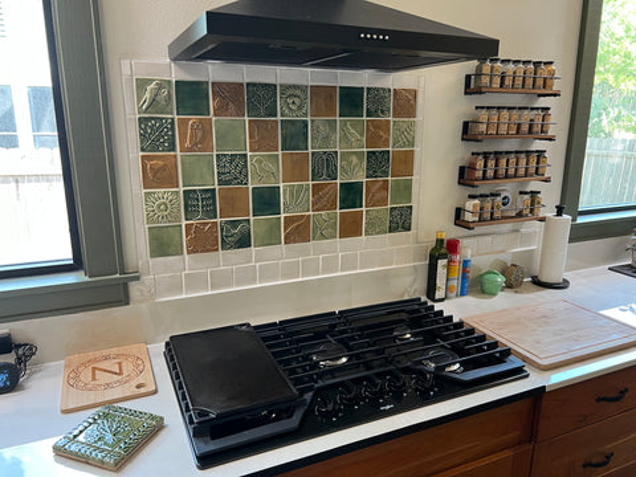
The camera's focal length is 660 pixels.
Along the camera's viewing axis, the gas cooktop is 5.7 feet out.
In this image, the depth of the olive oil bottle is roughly 7.4 feet.
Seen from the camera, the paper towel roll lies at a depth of 7.9 feet.
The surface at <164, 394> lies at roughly 5.6 feet from the camera.
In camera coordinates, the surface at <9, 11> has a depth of 5.6 feet.
